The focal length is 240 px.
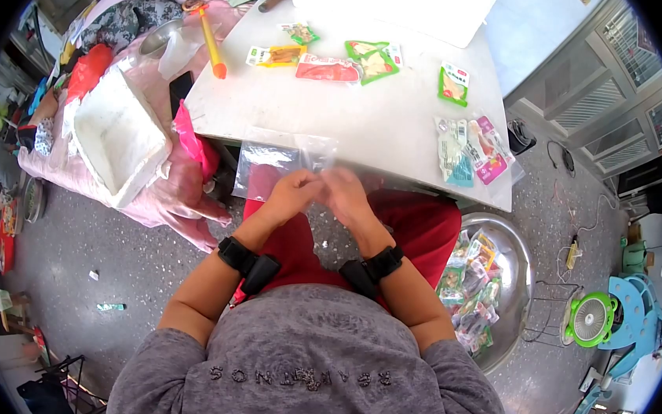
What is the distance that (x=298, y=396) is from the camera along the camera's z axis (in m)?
0.15

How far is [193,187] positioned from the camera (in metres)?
0.53

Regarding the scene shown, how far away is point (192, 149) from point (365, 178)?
59.5cm

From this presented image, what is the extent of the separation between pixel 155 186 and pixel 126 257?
2.323 ft

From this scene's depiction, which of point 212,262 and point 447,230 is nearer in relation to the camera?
point 212,262

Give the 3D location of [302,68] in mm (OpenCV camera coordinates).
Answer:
(-62, -311, 473)

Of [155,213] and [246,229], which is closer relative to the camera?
[246,229]

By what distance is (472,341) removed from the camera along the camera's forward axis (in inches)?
29.91

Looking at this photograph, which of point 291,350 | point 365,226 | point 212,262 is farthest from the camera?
point 365,226

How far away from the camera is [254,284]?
1.084 feet

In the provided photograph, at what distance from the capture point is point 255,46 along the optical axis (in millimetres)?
478

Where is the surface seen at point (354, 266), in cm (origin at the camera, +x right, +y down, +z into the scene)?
(3.6, 9.2, 36.4)

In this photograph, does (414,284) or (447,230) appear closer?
(414,284)

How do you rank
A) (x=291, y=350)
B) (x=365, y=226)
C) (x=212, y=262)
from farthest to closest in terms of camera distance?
(x=365, y=226)
(x=212, y=262)
(x=291, y=350)

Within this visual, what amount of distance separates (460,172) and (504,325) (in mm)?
857

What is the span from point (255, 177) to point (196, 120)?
7.73 inches

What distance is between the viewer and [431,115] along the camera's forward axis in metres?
0.47

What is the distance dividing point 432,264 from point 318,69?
1.627ft

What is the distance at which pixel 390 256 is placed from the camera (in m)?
0.35

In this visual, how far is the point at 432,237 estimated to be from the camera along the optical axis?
478mm

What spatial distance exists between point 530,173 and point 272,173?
138.7cm

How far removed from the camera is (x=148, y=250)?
2.671 ft

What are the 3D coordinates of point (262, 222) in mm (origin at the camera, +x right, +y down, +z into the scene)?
(-99, 22, 340)
